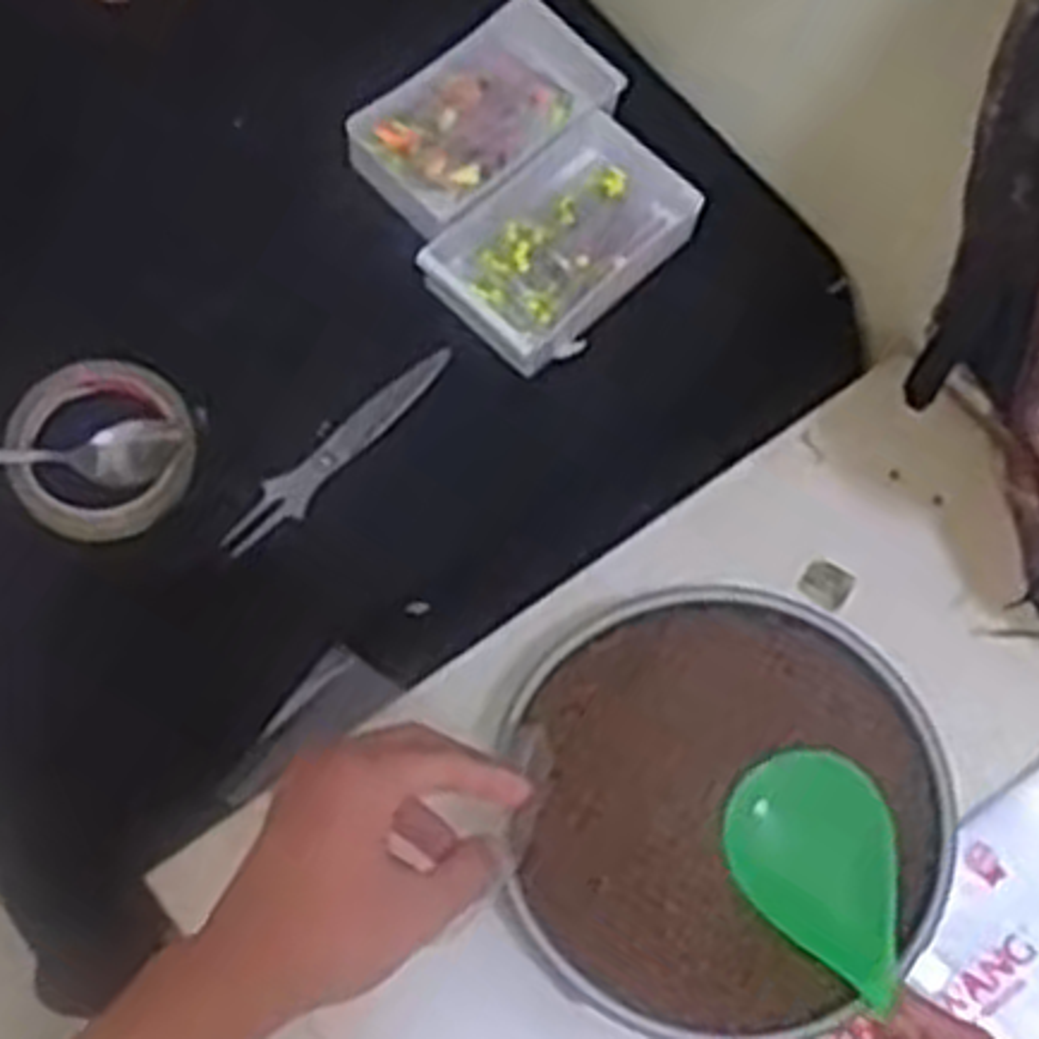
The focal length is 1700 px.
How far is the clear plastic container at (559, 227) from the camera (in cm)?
93.3
